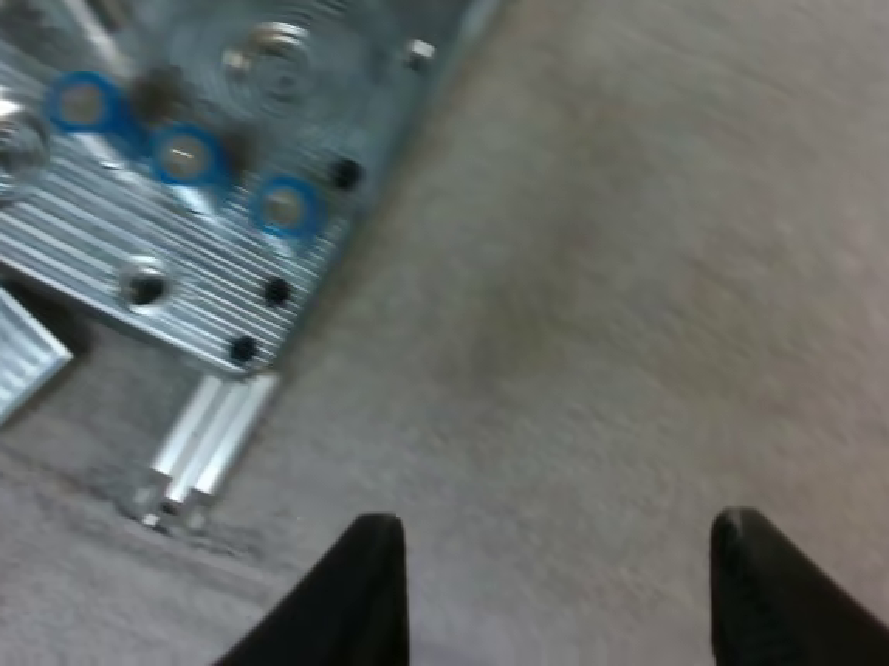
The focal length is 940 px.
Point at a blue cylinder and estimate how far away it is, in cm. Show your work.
Position in the image: (84, 104)
Edge pixels: (92, 134), (113, 84)
Size in the image = sqrt((113 - 92)^2 + (134 - 84)^2) = 54 px
Real size ≈ 1.5 cm
Distance from the camera = focal length * real size / size in the image = 940 * 1.5 / 54 = 26.1 cm
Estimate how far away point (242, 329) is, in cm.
30.8
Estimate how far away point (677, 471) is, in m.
0.391
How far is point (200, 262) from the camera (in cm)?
30.6
